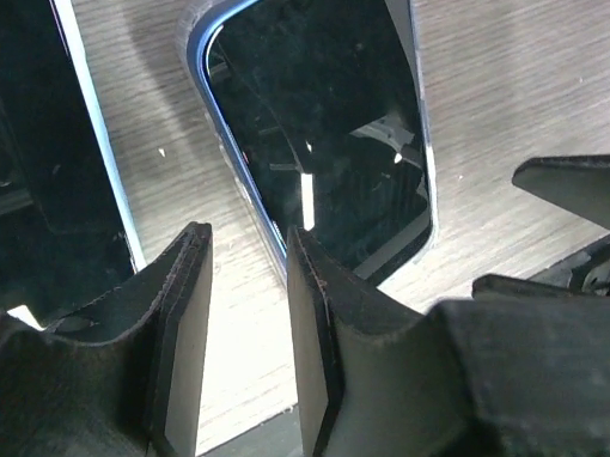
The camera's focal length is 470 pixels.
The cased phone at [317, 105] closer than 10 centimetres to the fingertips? yes
